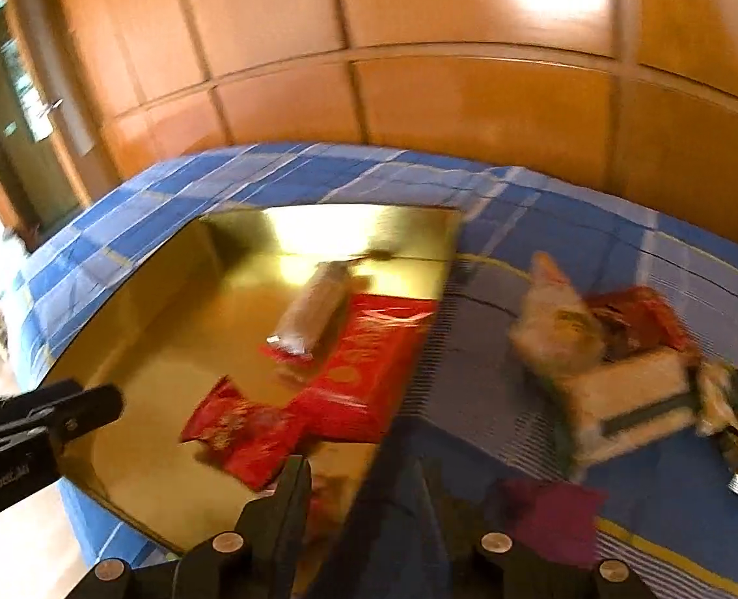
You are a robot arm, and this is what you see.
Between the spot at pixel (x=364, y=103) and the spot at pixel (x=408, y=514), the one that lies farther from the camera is the spot at pixel (x=364, y=103).
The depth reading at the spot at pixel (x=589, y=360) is two hundred four millimetres.
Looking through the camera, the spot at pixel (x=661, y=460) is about one hundred seventy-two millimetres away.
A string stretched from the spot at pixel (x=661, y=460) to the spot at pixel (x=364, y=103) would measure five hundred ninety-three millimetres.
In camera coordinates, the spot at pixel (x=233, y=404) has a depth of two hundred twenty-two millimetres.
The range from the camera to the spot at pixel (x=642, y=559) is one hundred thirty-three millimetres.
